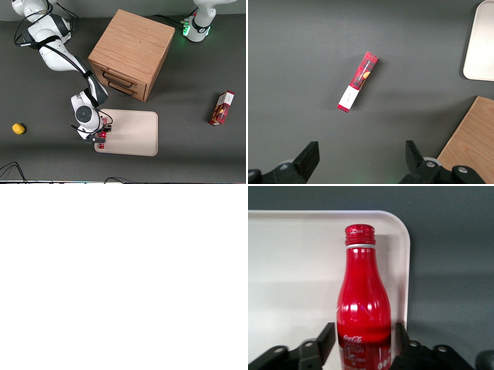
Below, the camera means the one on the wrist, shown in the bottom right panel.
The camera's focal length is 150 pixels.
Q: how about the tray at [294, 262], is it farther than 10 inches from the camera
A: no
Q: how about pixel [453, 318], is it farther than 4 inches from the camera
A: yes
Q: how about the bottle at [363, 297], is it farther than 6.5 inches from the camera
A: no
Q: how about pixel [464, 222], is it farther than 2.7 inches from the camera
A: yes
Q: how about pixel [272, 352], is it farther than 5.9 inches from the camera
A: no
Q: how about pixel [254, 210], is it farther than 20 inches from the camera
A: no
